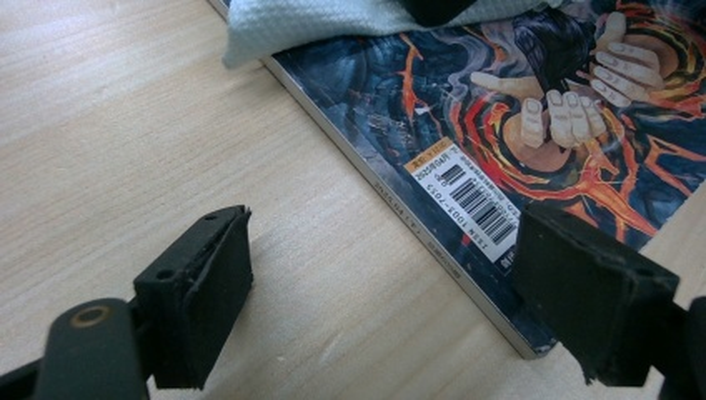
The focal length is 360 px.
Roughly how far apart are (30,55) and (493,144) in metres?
0.165

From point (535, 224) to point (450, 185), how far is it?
1.38 inches

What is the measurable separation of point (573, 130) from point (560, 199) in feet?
0.099

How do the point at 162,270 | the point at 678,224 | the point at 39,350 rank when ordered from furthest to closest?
the point at 678,224
the point at 39,350
the point at 162,270

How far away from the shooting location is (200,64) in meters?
0.133

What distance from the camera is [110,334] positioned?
5.2 centimetres

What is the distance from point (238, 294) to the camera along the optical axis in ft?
0.269

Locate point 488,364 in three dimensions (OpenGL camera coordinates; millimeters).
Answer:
(37, -45, -98)

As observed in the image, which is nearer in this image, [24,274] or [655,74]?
[24,274]

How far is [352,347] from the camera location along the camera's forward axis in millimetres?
96

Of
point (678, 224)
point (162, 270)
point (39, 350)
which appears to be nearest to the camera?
point (162, 270)

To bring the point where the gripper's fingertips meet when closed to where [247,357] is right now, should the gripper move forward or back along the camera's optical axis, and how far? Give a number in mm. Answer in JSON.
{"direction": "back", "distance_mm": 20}

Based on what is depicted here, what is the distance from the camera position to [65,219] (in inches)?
4.08

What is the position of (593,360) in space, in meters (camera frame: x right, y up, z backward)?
(0.042, -0.028, -0.063)

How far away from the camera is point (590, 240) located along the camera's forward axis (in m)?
0.068

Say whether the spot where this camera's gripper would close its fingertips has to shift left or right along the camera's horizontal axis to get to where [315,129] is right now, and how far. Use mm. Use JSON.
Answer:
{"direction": "left", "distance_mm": 23}

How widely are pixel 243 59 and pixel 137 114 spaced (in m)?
0.041

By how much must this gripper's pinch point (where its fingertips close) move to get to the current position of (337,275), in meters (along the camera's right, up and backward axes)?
(-0.014, -0.014, 0.009)

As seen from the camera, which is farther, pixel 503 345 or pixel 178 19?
pixel 178 19

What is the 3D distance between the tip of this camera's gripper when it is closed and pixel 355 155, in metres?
0.023

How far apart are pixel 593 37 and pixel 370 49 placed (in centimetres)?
9.6

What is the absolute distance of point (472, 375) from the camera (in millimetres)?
96

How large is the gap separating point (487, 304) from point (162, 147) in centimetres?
11.0

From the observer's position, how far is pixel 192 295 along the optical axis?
6.1 centimetres

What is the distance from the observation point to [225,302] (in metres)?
0.075

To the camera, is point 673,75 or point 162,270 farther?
point 673,75

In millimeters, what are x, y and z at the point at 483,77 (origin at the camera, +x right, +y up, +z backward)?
(48, 45, -133)
